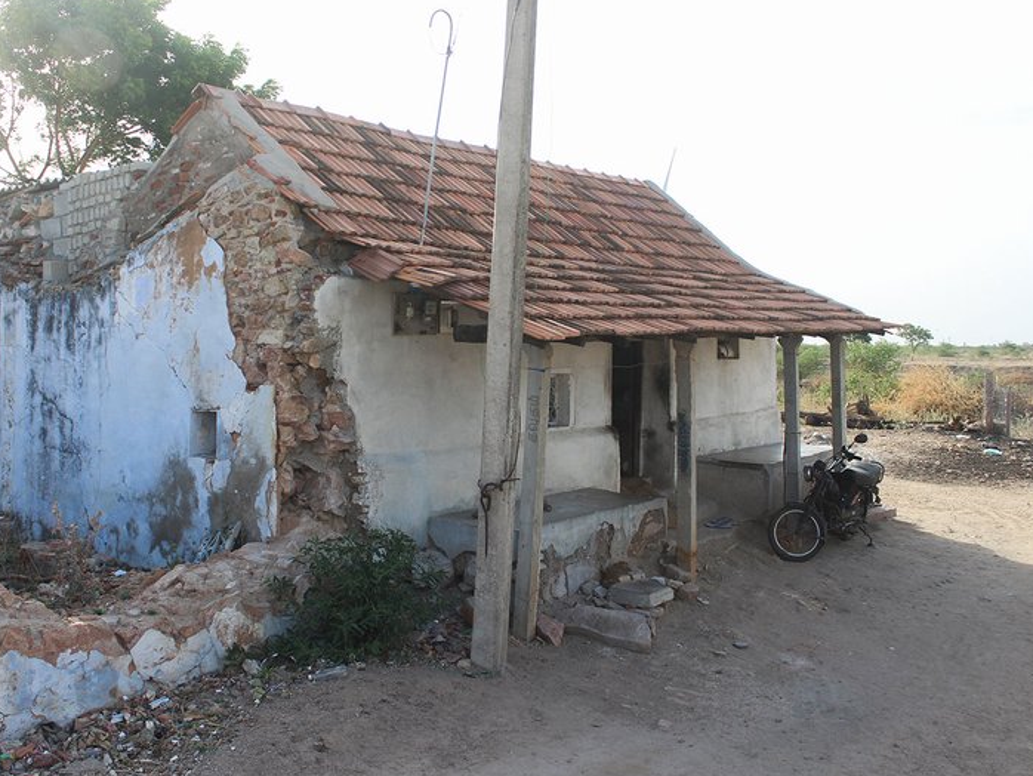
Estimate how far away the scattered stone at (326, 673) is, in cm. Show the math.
Edges: (306, 678), (350, 668)
True span ~ 29.9 cm
Span in the image = sqrt((350 - 306)**2 + (678 - 668)**2) = 45 px
Focal length ~ 940 px
Depth = focal length * true span / span in the image = 940 * 29.9 / 45 = 624.6 cm
